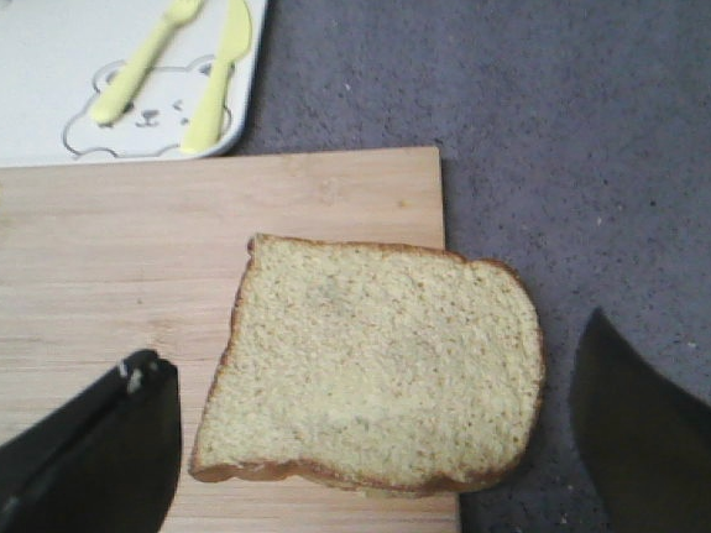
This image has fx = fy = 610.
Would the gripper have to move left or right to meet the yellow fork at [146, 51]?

Left.

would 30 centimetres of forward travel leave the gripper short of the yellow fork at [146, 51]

Yep.

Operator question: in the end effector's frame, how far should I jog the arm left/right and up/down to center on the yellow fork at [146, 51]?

Left: 15.7 centimetres, then up: 3.1 centimetres.

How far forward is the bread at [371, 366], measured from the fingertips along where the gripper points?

Approx. 13.2 centimetres.

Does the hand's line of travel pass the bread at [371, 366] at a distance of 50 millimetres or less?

Nope.

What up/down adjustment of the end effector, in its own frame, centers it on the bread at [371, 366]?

Down: 8.4 centimetres.

